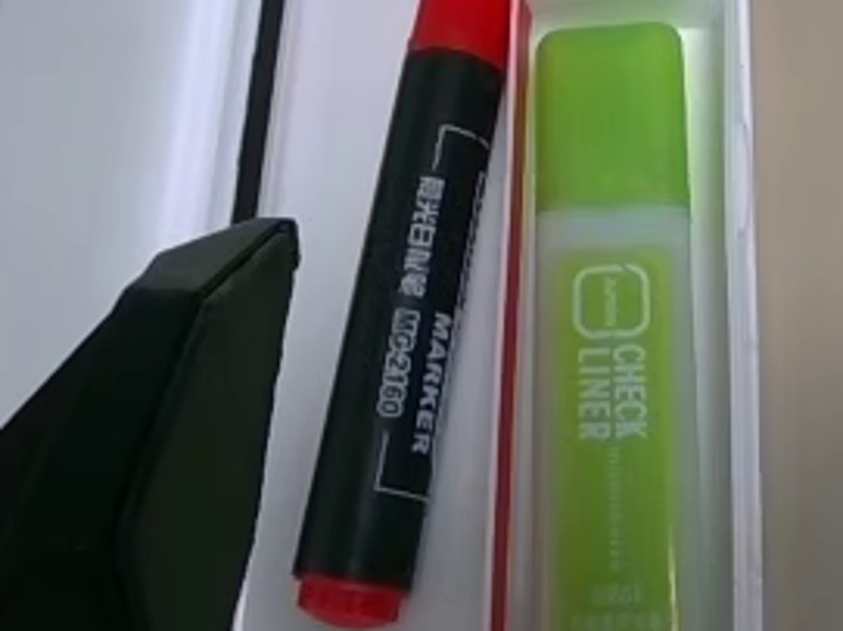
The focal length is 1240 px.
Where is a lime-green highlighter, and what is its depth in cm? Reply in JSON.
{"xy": [611, 169], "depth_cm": 20.1}
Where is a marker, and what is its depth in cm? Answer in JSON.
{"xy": [396, 349], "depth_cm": 19.3}
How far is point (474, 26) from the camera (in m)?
0.214
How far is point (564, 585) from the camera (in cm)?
18.0
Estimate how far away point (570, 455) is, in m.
0.186
